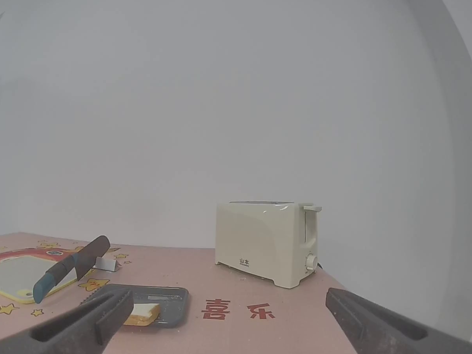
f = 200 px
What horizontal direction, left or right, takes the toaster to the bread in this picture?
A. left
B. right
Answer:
A. left
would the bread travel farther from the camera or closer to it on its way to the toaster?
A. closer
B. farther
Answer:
B. farther
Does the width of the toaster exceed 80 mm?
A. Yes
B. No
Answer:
A. Yes
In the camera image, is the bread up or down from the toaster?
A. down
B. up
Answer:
A. down
